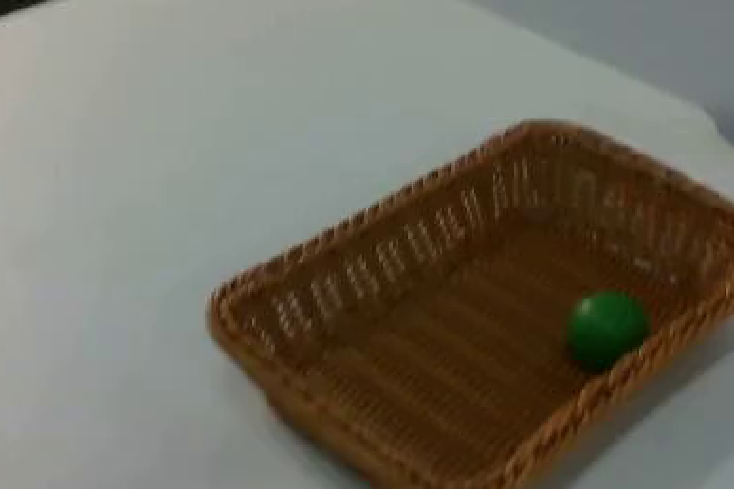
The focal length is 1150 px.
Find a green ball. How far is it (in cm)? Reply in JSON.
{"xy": [607, 325], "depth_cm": 60.5}
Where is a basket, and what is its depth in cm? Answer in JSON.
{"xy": [401, 336], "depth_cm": 65.4}
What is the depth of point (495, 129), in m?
0.850
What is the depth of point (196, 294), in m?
0.698
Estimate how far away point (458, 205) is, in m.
0.695
